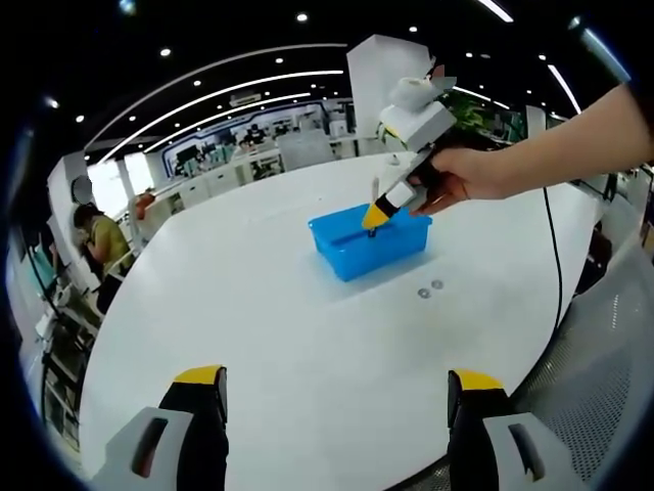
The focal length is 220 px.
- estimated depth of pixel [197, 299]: 307 millimeters
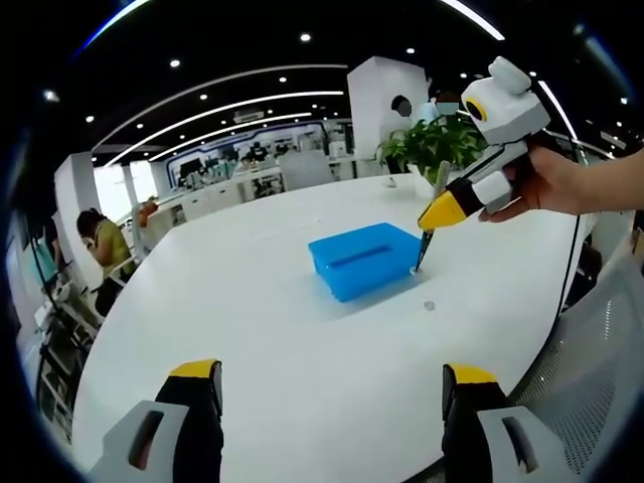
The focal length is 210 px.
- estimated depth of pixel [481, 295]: 272 millimeters
